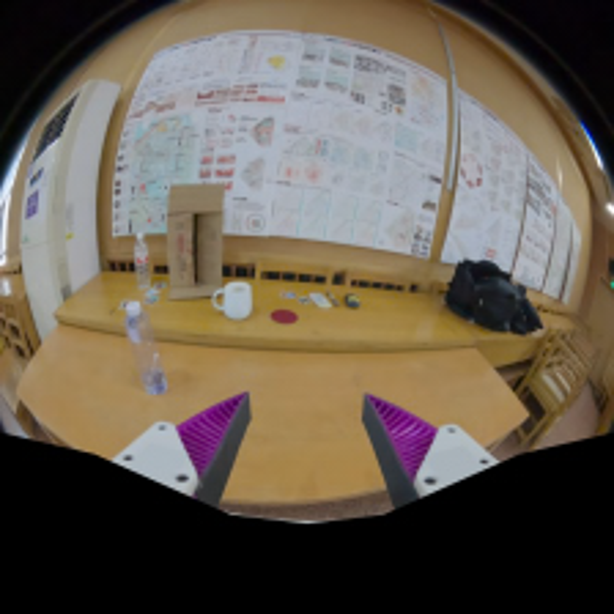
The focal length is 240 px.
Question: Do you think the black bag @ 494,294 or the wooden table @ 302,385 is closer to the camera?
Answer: The wooden table

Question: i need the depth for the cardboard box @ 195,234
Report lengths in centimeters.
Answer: ~82.0 cm

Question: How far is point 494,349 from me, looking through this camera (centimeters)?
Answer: ~91.0 cm

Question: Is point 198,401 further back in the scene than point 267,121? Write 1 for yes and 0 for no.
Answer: 0

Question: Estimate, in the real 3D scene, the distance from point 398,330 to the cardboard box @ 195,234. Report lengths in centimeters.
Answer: ~83.8 cm

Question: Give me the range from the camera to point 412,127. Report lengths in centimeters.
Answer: ~81.8 cm

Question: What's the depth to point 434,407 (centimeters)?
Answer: ~55.5 cm

